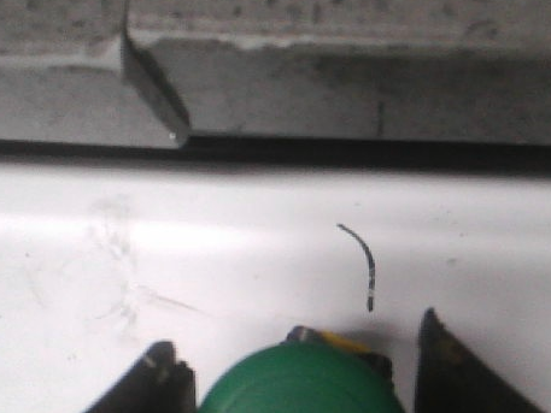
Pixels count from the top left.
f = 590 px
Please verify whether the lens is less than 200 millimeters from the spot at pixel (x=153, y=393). Yep
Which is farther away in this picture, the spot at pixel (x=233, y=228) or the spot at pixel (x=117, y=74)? The spot at pixel (x=233, y=228) is more distant.
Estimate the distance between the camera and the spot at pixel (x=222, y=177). 184 millimeters.
